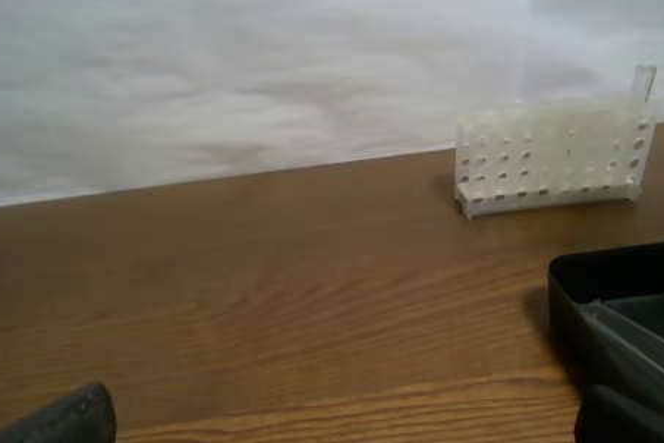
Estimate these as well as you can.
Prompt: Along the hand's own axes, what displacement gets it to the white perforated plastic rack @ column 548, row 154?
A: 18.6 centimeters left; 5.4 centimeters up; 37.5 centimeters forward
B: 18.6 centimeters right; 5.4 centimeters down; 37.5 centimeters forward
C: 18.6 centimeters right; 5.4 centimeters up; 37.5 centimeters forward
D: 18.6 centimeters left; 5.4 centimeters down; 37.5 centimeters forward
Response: B: 18.6 centimeters right; 5.4 centimeters down; 37.5 centimeters forward

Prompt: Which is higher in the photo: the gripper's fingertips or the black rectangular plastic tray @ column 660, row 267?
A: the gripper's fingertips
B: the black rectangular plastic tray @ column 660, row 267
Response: B: the black rectangular plastic tray @ column 660, row 267

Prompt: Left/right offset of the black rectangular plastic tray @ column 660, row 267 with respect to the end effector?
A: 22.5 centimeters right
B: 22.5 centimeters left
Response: A: 22.5 centimeters right

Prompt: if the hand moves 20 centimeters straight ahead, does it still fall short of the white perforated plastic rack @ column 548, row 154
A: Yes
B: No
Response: A: Yes

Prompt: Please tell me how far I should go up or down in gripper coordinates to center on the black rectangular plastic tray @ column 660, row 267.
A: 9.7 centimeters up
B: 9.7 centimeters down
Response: B: 9.7 centimeters down

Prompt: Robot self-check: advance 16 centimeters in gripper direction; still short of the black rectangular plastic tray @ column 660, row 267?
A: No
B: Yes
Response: B: Yes

